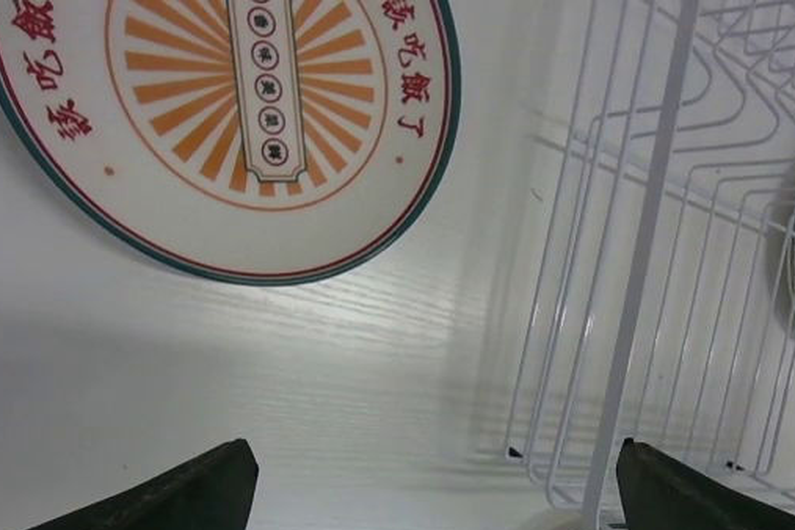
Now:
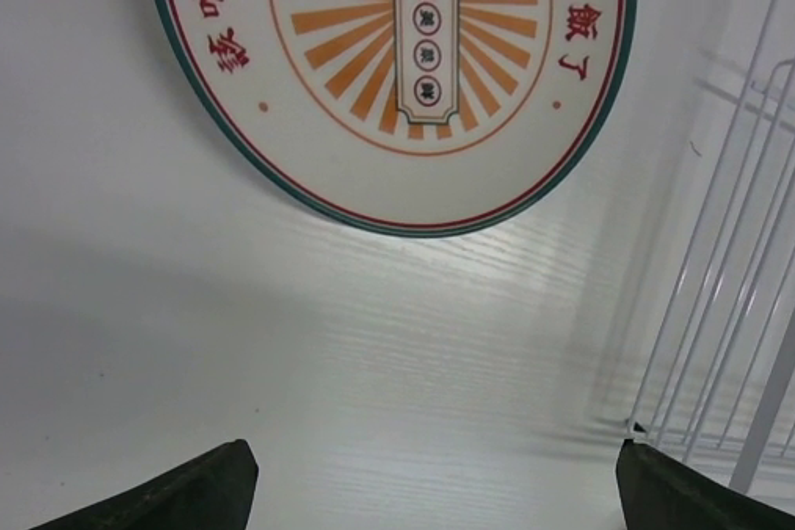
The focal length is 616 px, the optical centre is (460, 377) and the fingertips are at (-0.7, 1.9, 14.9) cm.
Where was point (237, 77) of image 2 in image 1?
[80, 144]
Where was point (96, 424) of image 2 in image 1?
out of view
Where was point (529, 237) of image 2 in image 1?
[389, 281]
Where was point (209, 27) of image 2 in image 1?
[47, 99]
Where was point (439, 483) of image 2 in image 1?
[326, 526]
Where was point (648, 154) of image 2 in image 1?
[492, 201]
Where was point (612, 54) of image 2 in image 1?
[444, 114]
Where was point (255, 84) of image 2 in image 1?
[99, 151]
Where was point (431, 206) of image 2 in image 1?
[288, 256]
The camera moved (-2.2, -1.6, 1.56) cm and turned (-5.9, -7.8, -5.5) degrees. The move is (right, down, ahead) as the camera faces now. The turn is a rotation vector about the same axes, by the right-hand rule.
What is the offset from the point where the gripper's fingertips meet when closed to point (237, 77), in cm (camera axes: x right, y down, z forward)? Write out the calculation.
Match in image 1: (80, 144)
Lens distortion: small, but the point shifts too little to triangulate reliably
Depth by eye ≈ 23.1 cm
Right of the camera ≈ -8.5 cm
Down from the camera ≈ -11.4 cm
Offset = (right, down, depth) − fingertips = (-8.5, -11.4, 23.1) − (-0.7, 1.9, 14.9) = (-7.8, -13.3, 8.2) cm
Would the fingertips close on that exact spot? no
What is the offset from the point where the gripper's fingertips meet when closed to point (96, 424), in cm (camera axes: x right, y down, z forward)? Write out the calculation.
Match in image 1: out of view, so can't triangulate
Depth by eye ≈ 25.8 cm
Right of the camera ≈ -15.4 cm
Down from the camera ≈ 2.0 cm
Offset = (right, down, depth) − fingertips = (-15.4, 2.0, 25.8) − (-0.7, 1.9, 14.9) = (-14.7, 0.1, 10.9) cm
Would the fingertips close on that exact spot? no
